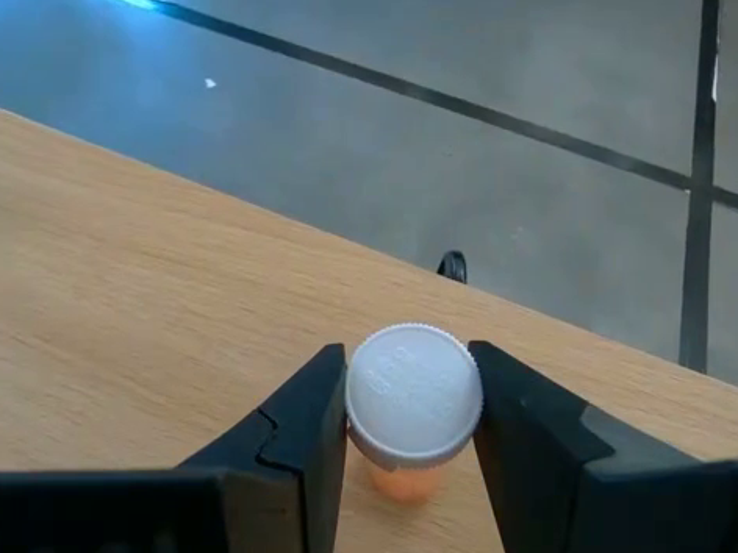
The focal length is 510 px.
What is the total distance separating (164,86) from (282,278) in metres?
1.585

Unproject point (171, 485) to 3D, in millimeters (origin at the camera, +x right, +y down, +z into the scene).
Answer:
(-14, 14, 35)

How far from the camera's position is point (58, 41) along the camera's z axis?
1571mm

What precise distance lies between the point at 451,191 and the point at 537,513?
1449 millimetres

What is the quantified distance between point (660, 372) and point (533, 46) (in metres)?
2.017

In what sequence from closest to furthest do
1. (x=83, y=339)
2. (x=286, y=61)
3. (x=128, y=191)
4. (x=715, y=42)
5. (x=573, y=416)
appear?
(x=573, y=416), (x=83, y=339), (x=128, y=191), (x=286, y=61), (x=715, y=42)

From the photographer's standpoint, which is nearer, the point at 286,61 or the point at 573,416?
the point at 573,416

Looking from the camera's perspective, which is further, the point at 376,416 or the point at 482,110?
the point at 482,110

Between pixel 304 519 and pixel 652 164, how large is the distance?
1.888 metres

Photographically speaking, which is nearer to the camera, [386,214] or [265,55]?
[386,214]

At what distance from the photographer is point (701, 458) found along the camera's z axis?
0.156 meters

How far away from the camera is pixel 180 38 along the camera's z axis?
1649 millimetres

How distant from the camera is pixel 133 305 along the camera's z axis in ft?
0.532

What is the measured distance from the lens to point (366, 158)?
1.490 metres

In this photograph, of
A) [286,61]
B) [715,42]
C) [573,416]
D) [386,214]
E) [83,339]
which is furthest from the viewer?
[715,42]

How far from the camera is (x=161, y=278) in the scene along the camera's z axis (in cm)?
16.8

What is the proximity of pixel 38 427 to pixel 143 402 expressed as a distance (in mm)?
28

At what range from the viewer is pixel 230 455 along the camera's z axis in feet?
0.200

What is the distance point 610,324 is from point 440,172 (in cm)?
62.9

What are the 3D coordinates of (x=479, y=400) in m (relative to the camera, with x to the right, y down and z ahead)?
(0.020, 0.022, 0.090)

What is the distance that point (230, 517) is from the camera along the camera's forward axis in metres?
0.038

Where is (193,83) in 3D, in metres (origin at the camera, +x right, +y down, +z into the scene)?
(-0.540, -0.593, 1.546)

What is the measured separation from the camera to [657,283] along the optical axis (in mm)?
1413
